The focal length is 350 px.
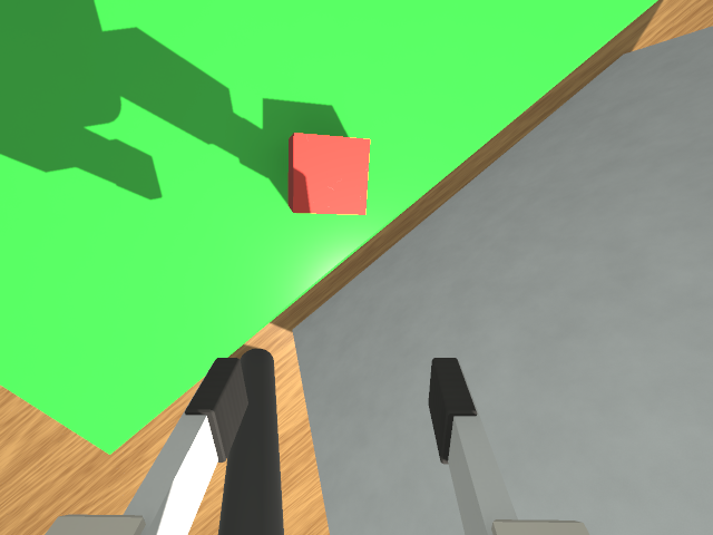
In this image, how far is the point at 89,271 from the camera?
0.675 feet

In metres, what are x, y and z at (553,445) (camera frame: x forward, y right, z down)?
(0.340, 0.188, 0.170)

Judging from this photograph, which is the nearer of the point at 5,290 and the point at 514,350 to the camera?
the point at 5,290

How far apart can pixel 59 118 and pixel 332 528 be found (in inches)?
18.42

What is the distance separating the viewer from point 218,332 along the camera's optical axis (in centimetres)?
23.4

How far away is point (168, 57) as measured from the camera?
7.42 inches

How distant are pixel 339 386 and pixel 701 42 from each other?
103.5cm

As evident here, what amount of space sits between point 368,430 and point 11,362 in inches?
15.95

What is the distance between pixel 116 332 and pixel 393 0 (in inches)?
10.24

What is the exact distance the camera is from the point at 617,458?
0.301 meters

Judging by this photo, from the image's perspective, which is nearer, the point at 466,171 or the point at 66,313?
the point at 66,313

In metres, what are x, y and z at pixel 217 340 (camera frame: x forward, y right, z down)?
(0.235, -0.092, 0.048)

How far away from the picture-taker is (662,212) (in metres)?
0.472

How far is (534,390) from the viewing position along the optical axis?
0.393 m

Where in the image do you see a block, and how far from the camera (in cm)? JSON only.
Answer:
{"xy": [328, 174], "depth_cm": 18.6}

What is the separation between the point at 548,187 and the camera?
692 mm

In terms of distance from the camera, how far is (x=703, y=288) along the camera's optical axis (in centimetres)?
36.4

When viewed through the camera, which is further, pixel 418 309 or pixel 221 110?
pixel 418 309
